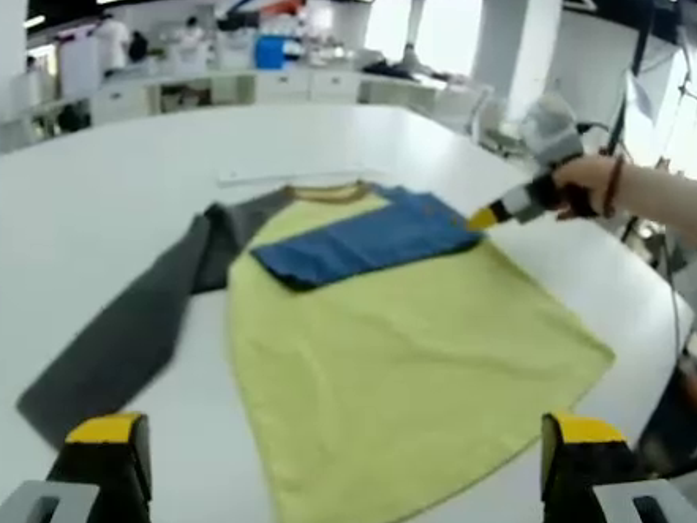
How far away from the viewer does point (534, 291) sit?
36.4cm

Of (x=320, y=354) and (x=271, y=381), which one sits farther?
(x=320, y=354)

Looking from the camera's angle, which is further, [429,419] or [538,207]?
[538,207]

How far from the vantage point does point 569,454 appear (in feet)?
0.221

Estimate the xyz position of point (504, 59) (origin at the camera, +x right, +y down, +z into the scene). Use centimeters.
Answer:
(201.9, -263.9, 344.0)

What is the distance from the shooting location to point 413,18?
4.764m

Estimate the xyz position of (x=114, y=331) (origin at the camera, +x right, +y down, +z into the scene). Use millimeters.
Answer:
(-206, 59, 240)

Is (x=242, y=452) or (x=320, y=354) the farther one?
(x=320, y=354)

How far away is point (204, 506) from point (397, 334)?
0.671 feet

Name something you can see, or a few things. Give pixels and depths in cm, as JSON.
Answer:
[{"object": "yellow T-shirt", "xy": [392, 364], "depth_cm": 25.8}, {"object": "grey sleeve", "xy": [124, 334], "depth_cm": 24.0}]

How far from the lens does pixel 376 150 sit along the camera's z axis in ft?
2.297

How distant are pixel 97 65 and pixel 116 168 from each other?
1.743 metres

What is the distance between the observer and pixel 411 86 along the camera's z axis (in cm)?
261.9

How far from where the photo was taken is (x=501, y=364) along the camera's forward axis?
26.9 cm

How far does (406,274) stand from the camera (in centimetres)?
35.2

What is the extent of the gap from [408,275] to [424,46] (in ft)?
19.926

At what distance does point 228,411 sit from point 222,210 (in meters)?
0.254

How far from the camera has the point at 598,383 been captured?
257mm
